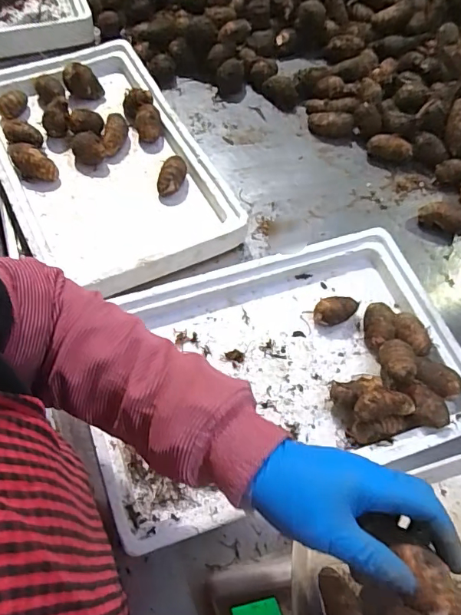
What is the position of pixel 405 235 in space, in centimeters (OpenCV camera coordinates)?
(27.1, -10.9, 77.3)

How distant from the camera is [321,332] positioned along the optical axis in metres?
0.643

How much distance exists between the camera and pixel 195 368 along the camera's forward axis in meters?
0.333

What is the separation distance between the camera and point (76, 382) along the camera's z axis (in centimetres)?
33.4

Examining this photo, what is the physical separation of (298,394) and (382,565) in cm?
32.4

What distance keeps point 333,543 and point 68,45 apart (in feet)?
3.182

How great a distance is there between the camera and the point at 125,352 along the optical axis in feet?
1.111

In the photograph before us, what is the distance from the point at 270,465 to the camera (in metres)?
0.296

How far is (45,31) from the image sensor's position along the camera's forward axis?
0.906 metres

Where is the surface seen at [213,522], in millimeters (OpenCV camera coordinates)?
(-19, 229, 481)

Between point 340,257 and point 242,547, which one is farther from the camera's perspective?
point 340,257

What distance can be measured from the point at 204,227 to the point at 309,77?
40.2 cm

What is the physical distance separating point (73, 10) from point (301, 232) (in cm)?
65.6

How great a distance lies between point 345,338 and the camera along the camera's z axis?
0.641 meters

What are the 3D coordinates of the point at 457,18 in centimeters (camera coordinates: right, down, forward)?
(42.0, -53.6, 96.3)

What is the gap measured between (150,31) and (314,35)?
0.316 meters

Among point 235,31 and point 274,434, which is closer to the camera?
point 274,434

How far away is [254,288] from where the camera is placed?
0.658 meters

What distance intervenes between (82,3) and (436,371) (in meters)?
0.913

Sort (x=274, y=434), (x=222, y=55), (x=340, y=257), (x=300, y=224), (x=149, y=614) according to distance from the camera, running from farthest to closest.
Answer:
(x=222, y=55)
(x=300, y=224)
(x=340, y=257)
(x=149, y=614)
(x=274, y=434)

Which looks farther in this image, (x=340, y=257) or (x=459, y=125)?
(x=459, y=125)

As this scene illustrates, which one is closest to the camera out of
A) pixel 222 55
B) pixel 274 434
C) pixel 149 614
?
pixel 274 434

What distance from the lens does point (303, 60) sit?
3.158 feet
